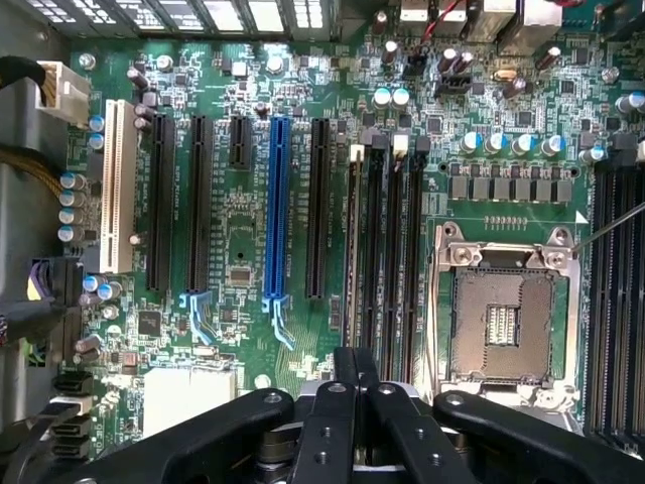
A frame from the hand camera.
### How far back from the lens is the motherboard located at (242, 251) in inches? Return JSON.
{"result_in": 8.2}

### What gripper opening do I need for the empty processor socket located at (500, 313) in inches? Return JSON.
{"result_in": 1.9}

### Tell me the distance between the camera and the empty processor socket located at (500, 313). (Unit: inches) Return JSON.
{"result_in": 7.9}

